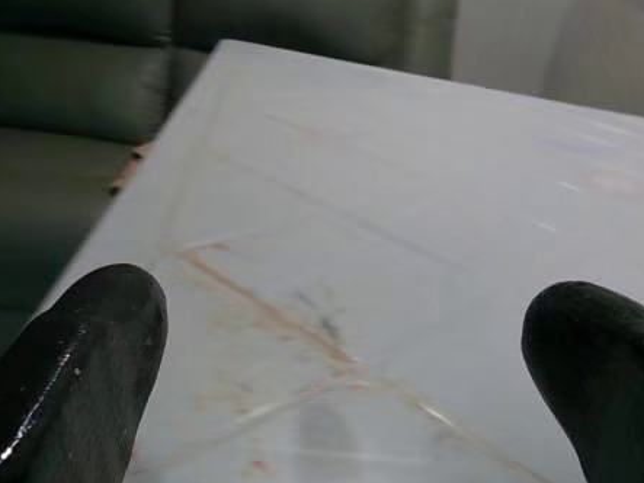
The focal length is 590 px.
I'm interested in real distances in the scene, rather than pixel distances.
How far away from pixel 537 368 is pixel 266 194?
293mm

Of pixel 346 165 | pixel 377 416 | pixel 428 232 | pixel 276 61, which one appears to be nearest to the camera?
pixel 377 416

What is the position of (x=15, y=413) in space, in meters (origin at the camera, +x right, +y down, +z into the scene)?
(-0.032, 0.018, 0.060)

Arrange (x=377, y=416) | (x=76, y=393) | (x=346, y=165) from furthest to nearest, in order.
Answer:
(x=346, y=165) → (x=377, y=416) → (x=76, y=393)

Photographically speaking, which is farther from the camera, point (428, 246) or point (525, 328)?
point (428, 246)

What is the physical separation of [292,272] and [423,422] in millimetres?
107

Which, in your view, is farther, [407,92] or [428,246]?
[407,92]

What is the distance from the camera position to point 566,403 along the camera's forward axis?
9.1 cm

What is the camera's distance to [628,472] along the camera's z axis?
3.00 inches

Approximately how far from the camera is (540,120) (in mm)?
736

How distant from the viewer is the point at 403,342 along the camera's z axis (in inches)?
10.16

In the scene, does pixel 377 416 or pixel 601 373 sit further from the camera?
pixel 377 416

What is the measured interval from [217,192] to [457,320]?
0.168 metres

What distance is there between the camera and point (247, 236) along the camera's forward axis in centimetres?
32.3

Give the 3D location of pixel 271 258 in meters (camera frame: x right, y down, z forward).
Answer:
(-0.026, 0.008, 0.305)

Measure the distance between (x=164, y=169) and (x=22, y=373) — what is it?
0.333 m

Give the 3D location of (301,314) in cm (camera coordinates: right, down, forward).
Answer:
(-0.9, 3.2, 26.2)

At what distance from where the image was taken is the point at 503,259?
0.354 meters

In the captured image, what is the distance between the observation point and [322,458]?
0.191 meters

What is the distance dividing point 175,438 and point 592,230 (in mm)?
342

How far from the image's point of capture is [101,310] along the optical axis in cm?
8.0

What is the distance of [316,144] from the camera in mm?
491

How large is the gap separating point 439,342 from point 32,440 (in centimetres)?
22.1
